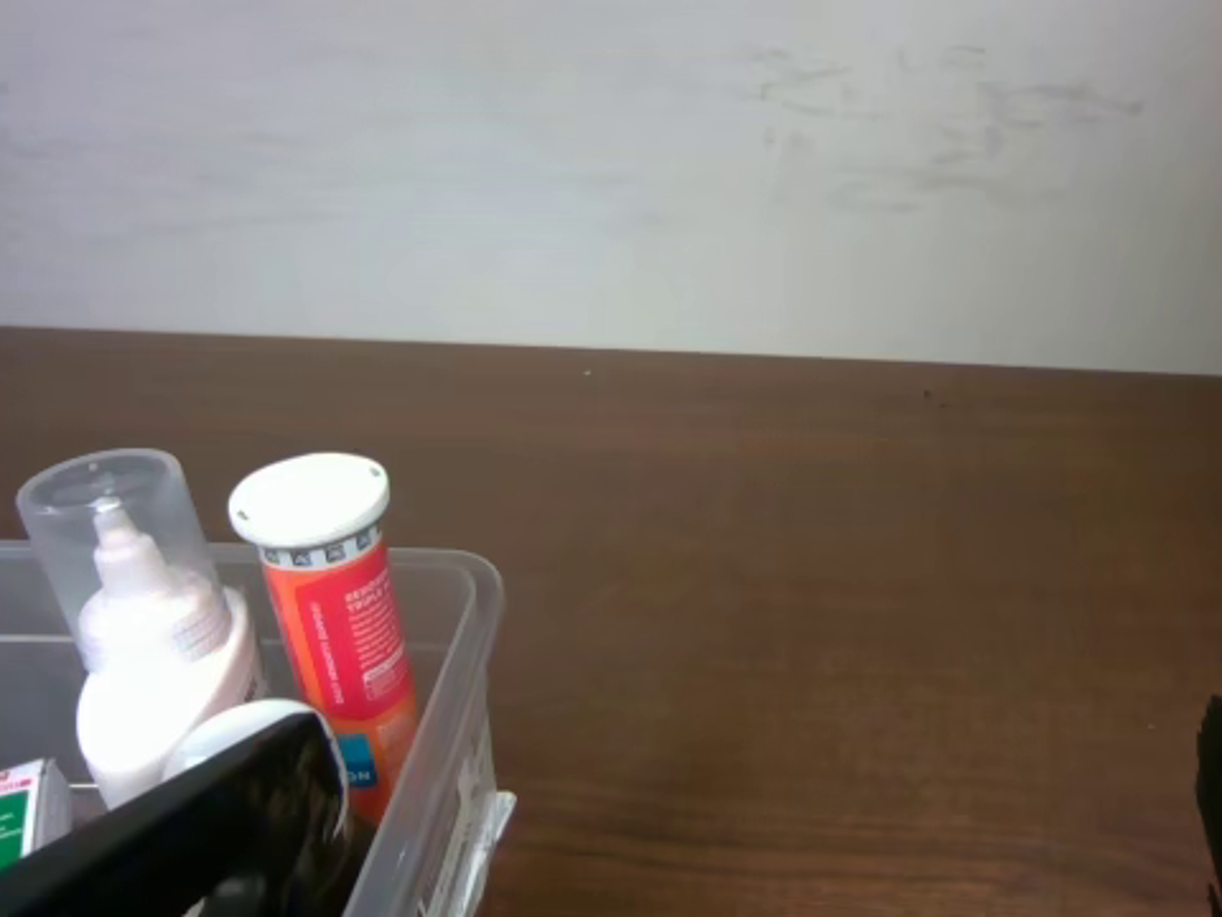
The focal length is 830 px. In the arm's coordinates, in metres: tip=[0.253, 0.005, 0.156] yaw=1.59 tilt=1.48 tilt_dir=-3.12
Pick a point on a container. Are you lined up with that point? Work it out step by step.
Container: at (3, 661)
Going straight down, the gripper lands: below the image
Offset right in the image: about -0.230 m
Offset up in the image: about 0.126 m
Image right, in the arm's axes = (cos(yaw), sin(yaw)) = (cos(1.59), sin(1.59)) = (-0.019, 1.000)
Image up, in the arm's axes = (-sin(yaw), cos(yaw)) = (-1.000, -0.019)
Move = offset right * image right + offset up * image up = -0.230 * (-0.019, 1.000) + 0.126 * (-1.000, -0.019) = (-0.122, -0.232) m
Goal = tip + move = (0.253, 0.005) + (-0.122, -0.232) = (0.131, -0.227) m
Distance to move = sqrt((-0.122)^2 + (-0.232)^2) = 0.262 m
Lined up (within 0.02 m)? 0.262 >= 0.02, so no
